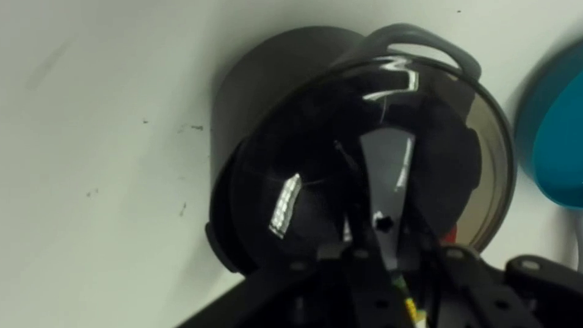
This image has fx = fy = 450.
Prompt: What distance separates the lid at (324, 137) from the point at (173, 240)? Tell me briefly.
Response: About 16.9 centimeters.

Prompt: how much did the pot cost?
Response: can't tell from the photo

Prompt: Is the point at (291, 266) nearer than 6.2 centimeters to the camera or not? Reply YES or NO.
Response: NO

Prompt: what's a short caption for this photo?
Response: gripper holding a glass lid over a pot

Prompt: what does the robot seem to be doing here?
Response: it seems to be putting a glass lid on a pot or taking it off.

Prompt: how far away is the point at (173, 240) from the camera in this shot
Tell me briefly.
Response: 29.2 centimeters from the camera.

Prompt: Between the lid at (324, 137) and the point at (19, 68), which is further from where the shot was taken? Tell me briefly.
Response: the point at (19, 68)

